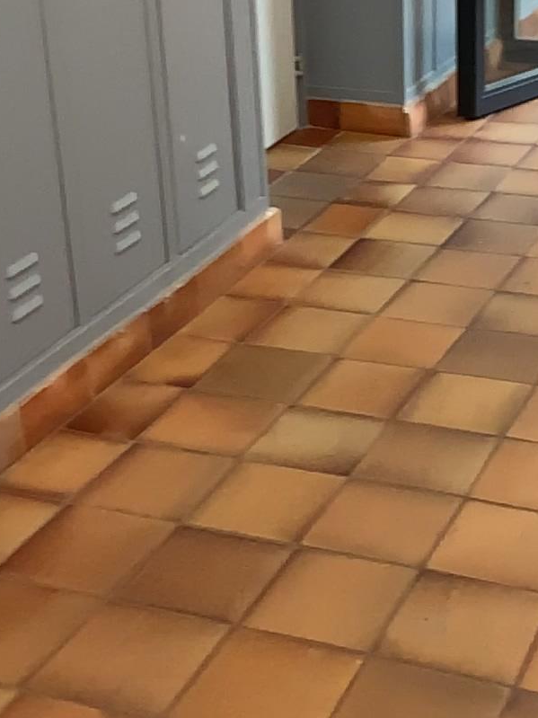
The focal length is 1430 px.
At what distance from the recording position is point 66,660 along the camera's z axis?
2458 mm

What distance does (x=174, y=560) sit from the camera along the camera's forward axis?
271 centimetres

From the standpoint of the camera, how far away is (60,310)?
3.25 meters

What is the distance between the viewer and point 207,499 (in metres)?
2.90

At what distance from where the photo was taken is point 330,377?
10.9 ft

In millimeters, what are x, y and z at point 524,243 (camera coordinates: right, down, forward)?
(726, -326, 4012)

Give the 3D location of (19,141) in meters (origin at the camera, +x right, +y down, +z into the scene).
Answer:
(-0.51, -0.45, 2.98)

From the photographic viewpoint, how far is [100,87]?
3228 millimetres

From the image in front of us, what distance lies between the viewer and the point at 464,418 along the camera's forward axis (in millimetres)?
3111

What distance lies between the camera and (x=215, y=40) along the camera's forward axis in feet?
12.0

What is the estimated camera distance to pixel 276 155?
190 inches
